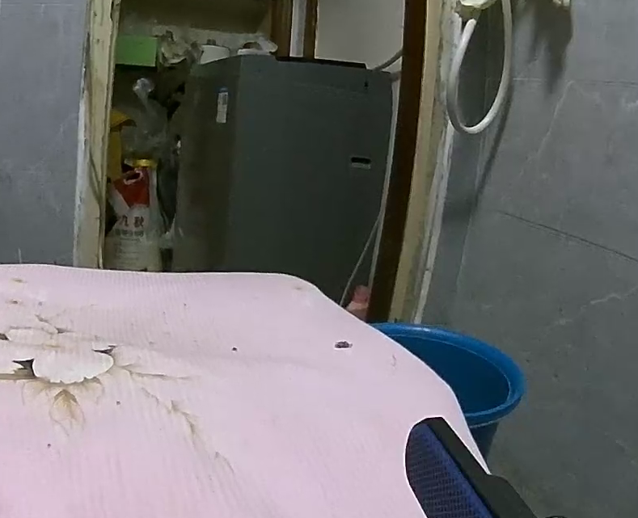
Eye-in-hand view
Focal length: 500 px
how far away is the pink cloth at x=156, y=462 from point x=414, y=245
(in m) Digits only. 0.991
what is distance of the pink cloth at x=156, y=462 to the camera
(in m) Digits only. 0.207
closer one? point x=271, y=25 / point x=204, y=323 point x=204, y=323
